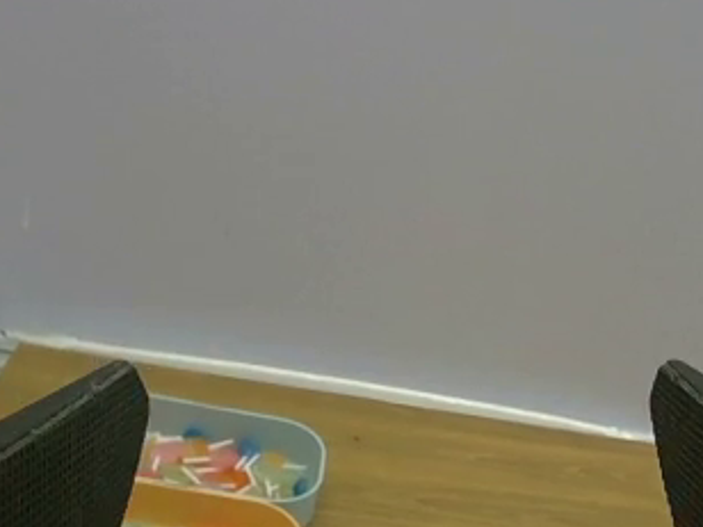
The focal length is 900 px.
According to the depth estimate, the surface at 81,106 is 30.3in from the camera.
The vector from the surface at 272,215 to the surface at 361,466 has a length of 9.2in.
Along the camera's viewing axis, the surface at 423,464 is 30.3in out.
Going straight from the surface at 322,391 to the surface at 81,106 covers 13.0in.
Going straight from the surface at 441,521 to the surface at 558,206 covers 11.7in.
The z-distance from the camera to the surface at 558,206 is 31.5in.
